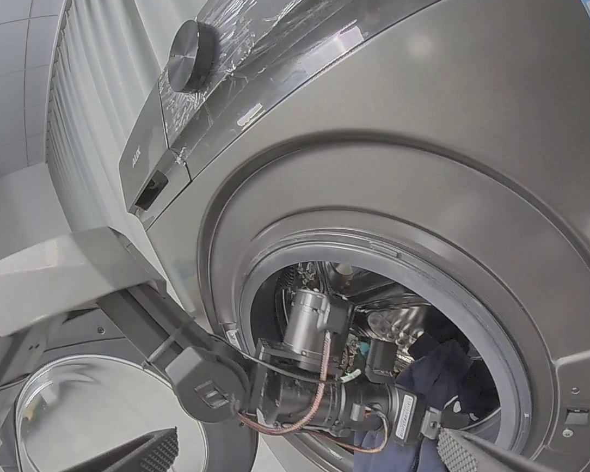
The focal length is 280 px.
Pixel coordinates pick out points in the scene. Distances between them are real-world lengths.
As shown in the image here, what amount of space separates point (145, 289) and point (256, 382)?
0.12 metres

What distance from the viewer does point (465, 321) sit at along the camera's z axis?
0.506 ft

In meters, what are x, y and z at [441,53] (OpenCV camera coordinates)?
(0.067, -0.089, 0.116)

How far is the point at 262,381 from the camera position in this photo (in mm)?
206

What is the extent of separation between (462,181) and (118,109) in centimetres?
174.2

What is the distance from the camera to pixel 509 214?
0.12 m

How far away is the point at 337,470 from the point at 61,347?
431 mm

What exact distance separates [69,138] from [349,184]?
9.778 ft

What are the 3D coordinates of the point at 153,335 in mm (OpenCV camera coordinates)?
(-111, 74, 198)

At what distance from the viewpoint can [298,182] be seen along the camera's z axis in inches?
8.26

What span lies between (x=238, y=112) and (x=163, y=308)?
6.37 inches

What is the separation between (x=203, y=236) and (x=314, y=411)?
217mm

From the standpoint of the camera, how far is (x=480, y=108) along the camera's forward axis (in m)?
0.12

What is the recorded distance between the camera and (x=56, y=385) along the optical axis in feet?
0.92

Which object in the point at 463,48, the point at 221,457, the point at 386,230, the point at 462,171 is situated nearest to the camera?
the point at 463,48

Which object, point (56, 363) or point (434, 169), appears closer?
point (434, 169)

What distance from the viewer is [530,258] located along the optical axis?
12.2 centimetres

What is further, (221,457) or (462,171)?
(221,457)

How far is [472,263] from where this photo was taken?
14.7 centimetres

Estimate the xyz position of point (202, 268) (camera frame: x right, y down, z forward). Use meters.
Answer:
(-0.116, 0.039, 0.346)

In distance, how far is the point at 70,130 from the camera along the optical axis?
6.808ft

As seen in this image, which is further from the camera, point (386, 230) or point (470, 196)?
point (386, 230)

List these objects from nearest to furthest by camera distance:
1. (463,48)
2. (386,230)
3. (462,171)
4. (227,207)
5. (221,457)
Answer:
1. (463,48)
2. (462,171)
3. (386,230)
4. (227,207)
5. (221,457)
